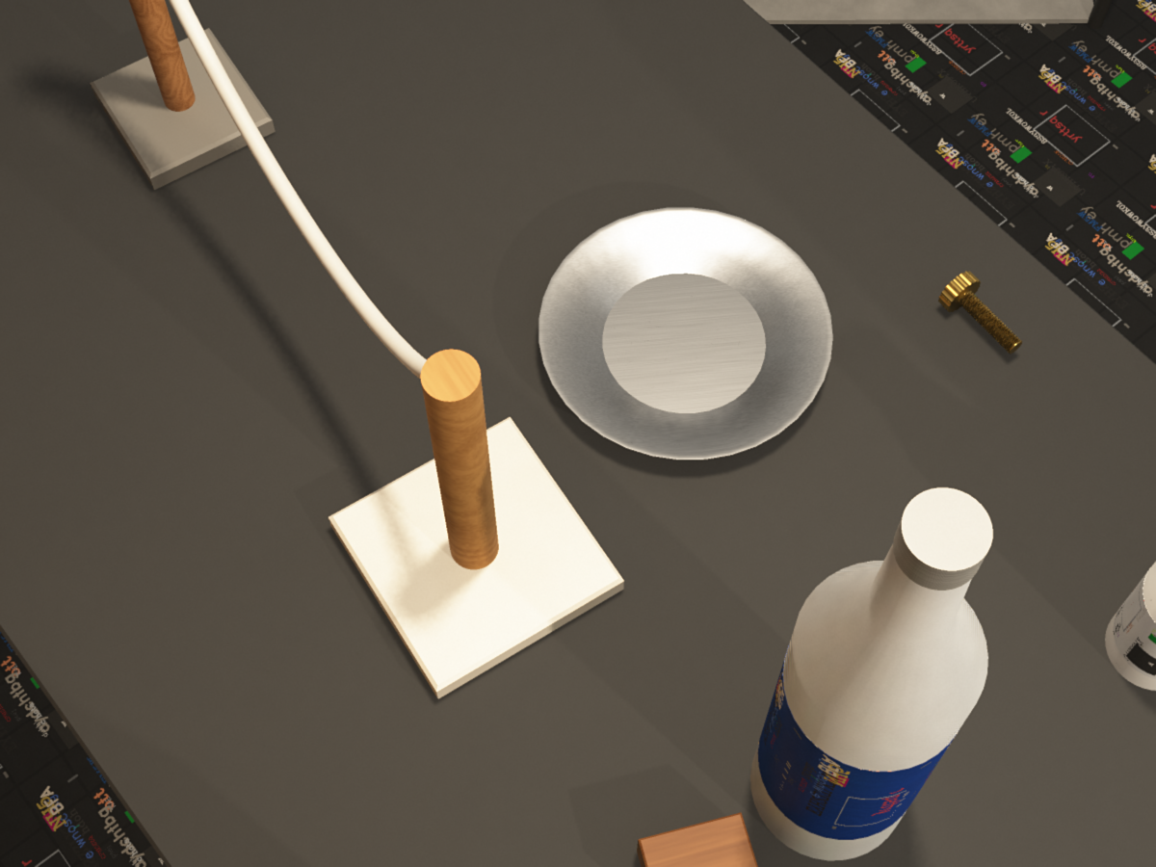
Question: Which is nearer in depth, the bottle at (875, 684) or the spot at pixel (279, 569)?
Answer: The bottle at (875, 684).

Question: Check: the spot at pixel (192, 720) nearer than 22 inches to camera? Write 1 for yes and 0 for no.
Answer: 0

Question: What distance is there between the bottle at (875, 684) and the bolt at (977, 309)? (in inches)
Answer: 14.3 inches.

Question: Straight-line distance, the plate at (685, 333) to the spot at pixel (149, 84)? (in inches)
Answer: 14.0 inches.

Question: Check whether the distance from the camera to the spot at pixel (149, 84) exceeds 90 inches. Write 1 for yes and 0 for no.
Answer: 0

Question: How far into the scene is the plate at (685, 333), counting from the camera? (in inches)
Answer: 36.8 inches.

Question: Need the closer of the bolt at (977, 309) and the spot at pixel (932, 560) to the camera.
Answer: The spot at pixel (932, 560).

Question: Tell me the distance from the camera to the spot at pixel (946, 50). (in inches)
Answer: 81.5 inches.

